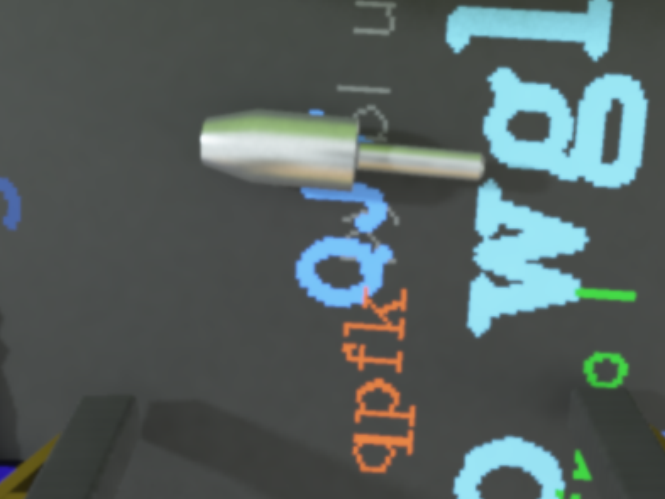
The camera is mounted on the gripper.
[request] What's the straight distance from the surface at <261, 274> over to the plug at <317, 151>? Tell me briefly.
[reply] Approximately 23 millimeters.
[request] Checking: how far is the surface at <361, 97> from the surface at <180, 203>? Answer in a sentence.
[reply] It comes to 31 millimeters.
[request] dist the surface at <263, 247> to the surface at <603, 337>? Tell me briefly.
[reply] Estimated: 53 millimeters.
